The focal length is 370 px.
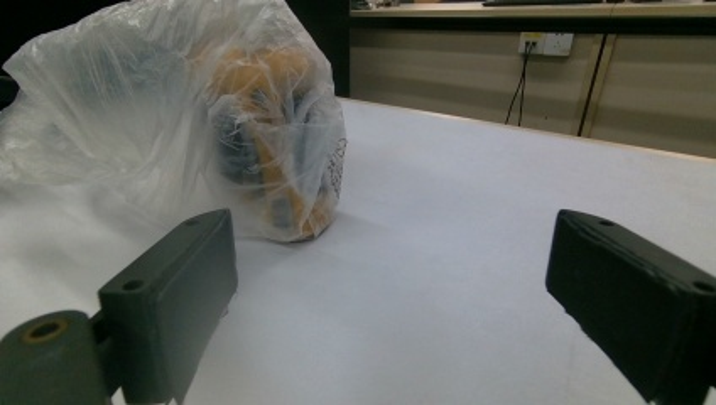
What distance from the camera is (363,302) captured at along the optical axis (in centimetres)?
22.4

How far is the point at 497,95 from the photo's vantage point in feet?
5.100

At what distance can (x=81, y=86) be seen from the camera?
0.772ft

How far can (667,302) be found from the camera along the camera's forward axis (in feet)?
0.202

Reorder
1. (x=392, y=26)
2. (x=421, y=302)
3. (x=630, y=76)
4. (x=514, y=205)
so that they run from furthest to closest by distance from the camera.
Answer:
(x=392, y=26) → (x=630, y=76) → (x=514, y=205) → (x=421, y=302)

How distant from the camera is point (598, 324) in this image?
7.8 centimetres

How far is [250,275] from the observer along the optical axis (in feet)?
0.825

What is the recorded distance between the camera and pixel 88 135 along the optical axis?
0.828 ft

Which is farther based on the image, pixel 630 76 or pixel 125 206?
pixel 630 76

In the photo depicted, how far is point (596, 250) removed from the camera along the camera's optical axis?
0.254 ft

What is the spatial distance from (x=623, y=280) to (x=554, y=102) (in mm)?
1597

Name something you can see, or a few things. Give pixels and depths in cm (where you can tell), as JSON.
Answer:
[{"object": "wall socket", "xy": [544, 43], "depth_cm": 135.7}, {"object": "bag", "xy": [195, 118]}]

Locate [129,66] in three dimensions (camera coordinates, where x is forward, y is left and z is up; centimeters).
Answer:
(22.7, 14.2, 8.4)

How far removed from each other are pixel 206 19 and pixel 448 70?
5.222ft

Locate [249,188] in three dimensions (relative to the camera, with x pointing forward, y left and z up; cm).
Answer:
(26.0, 7.7, 1.0)

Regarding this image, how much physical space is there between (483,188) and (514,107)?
4.475 feet

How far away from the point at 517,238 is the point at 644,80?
136.2 centimetres

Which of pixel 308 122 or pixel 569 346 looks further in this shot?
pixel 308 122
